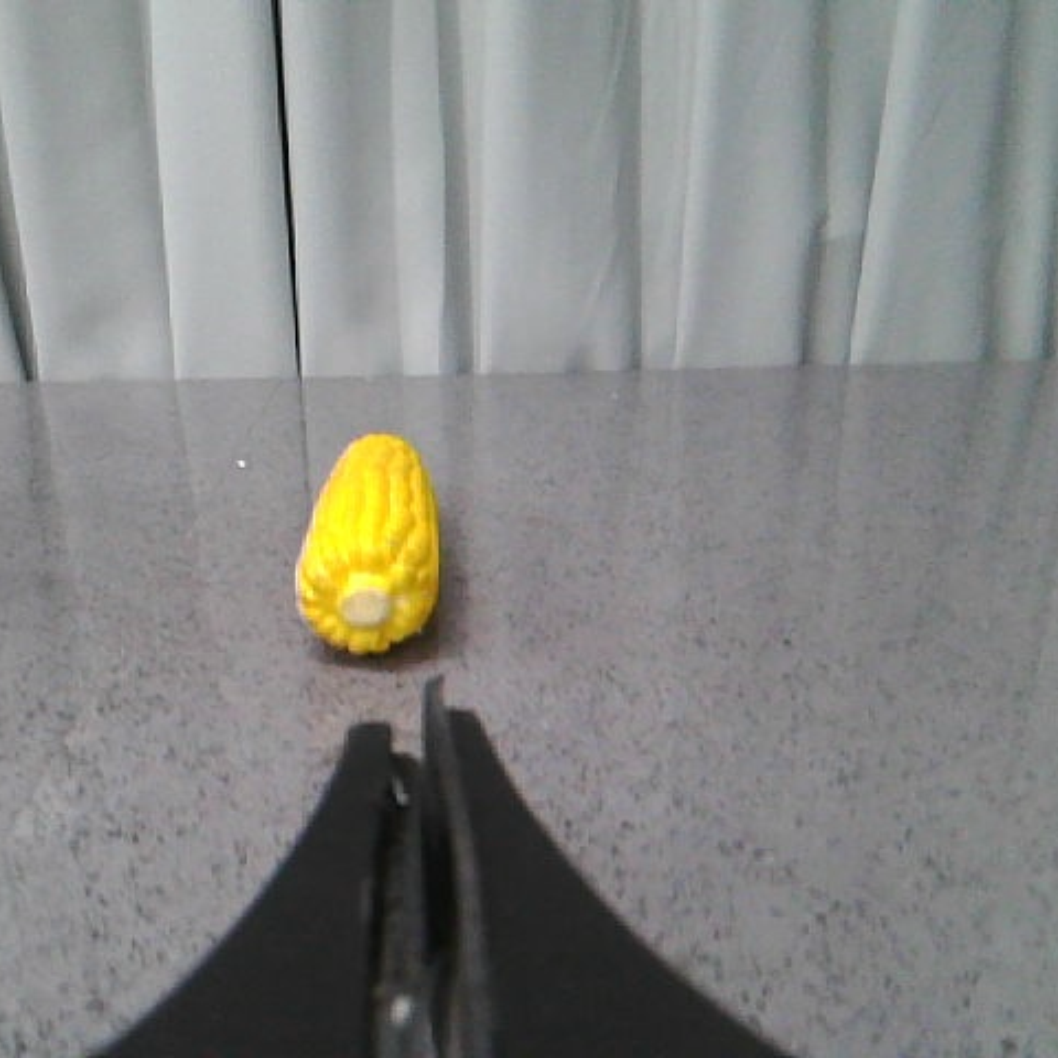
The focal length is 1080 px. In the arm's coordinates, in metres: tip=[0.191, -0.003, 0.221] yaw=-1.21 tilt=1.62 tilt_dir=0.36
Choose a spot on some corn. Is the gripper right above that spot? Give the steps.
Corn: pixel (366, 567)
Spot straight below the gripper: below the picture
Offset right in the picture ≈ -0.020 m
Offset up in the picture ≈ 0.238 m
Picture right, in the arm's axes = (cos(yaw), sin(yaw)) = (cos(-1.21), sin(-1.21)) = (0.353, -0.936)
Picture up, in the arm's axes = (-sin(yaw), cos(yaw)) = (0.936, 0.353)
Move = offset right · picture right + offset up · picture up = -0.020 · (0.353, -0.936) + 0.238 · (0.936, 0.353) = (0.216, 0.103) m
Goal = tip + move = (0.191, -0.003) + (0.216, 0.103) = (0.407, 0.100) m
Length of the move = √(0.216² + 0.103²) = 0.239 m
Lined up (within 0.02 m)? 0.239 ≥ 0.02, so no
